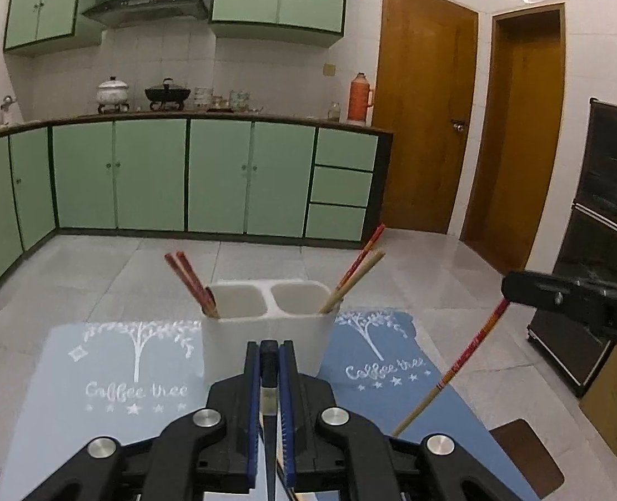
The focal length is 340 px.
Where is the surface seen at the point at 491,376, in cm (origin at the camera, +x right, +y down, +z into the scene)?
(78.4, 51.1, 121.1)

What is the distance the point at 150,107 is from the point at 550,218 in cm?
268.1

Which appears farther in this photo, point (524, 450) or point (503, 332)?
point (503, 332)

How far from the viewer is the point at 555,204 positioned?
67.40 inches

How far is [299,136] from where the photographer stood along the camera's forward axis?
186.8 cm

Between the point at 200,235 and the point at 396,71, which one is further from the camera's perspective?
the point at 396,71

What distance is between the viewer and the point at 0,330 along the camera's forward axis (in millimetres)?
940

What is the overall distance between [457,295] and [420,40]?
6.305ft

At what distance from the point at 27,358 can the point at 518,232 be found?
2978 millimetres

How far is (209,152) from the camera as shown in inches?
71.98

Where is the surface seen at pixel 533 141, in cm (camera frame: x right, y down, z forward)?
(168.7, -80.5, 202.7)

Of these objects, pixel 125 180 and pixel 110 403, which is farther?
pixel 125 180

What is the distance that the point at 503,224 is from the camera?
2403 mm

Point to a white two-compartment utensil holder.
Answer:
(266, 330)

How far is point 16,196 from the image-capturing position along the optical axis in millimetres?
1312

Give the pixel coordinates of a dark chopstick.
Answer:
(270, 469)

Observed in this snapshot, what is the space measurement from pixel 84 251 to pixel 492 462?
2086 mm

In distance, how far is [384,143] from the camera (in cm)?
195.0

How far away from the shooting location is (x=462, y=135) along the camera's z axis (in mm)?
2563
